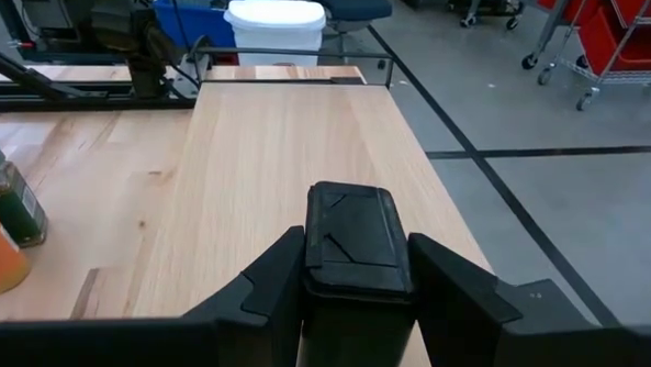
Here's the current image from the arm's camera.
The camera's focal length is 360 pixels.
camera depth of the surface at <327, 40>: 287.9 centimeters.
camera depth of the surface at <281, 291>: 6.7 centimeters.
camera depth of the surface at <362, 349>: 9.1 centimeters.
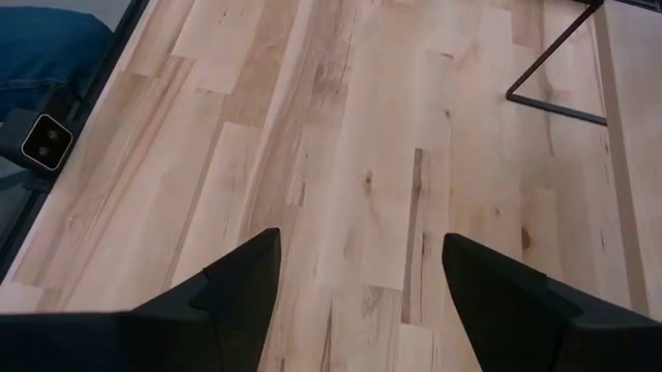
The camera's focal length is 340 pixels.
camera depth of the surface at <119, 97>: 37.5 centimeters.
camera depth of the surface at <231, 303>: 6.5 centimeters.
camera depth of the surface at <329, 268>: 33.9 centimeters.
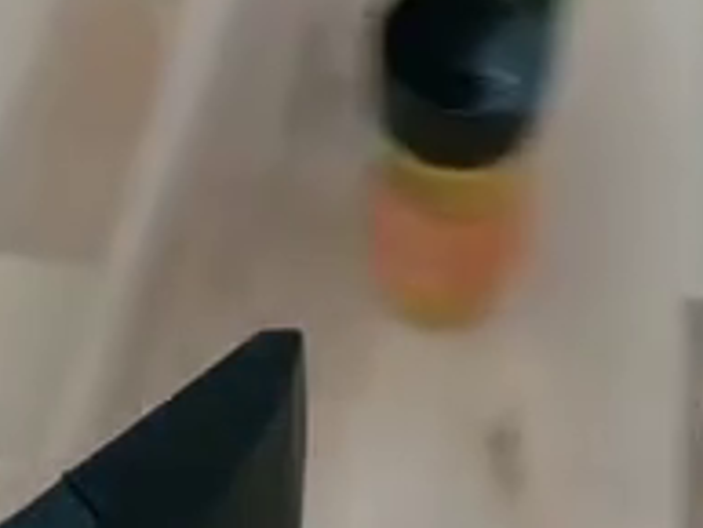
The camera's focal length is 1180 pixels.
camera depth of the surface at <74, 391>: 35.4 centimeters.
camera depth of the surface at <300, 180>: 38.6 centimeters.
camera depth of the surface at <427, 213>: 30.2 centimeters.
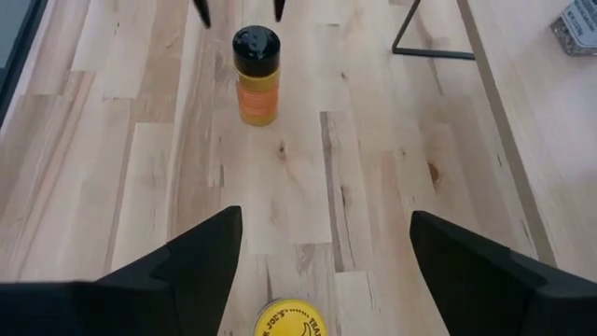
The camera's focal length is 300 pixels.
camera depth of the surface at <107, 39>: 39.9 centimeters.
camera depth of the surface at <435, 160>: 38.3 centimeters.
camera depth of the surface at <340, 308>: 30.4 centimeters.
